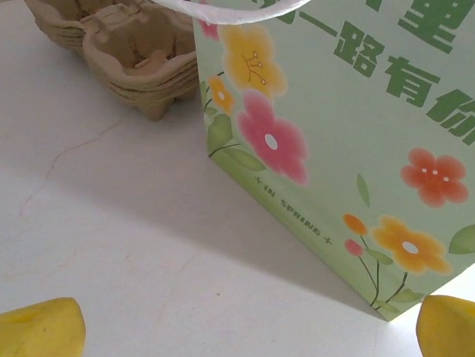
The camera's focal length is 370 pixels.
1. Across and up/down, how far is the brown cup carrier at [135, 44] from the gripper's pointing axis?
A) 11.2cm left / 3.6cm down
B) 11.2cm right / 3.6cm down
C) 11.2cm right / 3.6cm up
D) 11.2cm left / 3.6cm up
D
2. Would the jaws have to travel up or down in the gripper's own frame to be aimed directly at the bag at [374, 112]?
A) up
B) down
A
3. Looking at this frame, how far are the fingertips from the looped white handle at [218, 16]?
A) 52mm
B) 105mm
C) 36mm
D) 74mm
B
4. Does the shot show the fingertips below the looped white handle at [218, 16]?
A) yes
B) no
A
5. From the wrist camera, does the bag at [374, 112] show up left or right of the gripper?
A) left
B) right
B
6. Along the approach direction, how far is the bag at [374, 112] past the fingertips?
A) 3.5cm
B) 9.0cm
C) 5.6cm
B
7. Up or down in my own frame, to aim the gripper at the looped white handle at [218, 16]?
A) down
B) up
B
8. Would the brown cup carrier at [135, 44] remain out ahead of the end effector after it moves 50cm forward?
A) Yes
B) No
B
